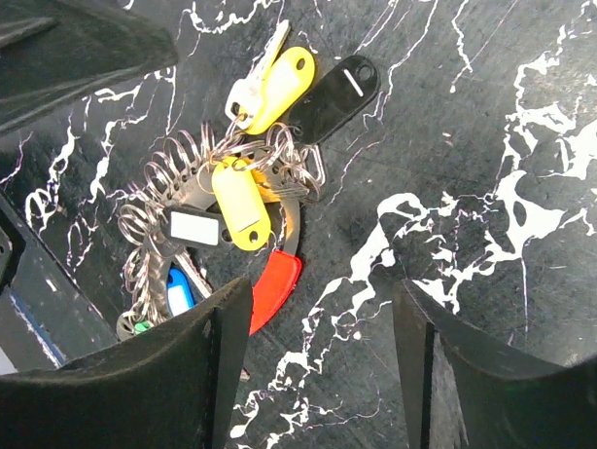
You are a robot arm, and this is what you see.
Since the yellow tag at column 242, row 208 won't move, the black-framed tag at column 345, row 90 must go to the left in the image to meet it.
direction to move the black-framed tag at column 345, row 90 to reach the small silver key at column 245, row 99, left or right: left
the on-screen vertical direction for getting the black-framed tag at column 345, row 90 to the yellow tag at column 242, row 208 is down
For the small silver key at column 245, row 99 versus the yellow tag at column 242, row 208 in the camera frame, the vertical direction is up.
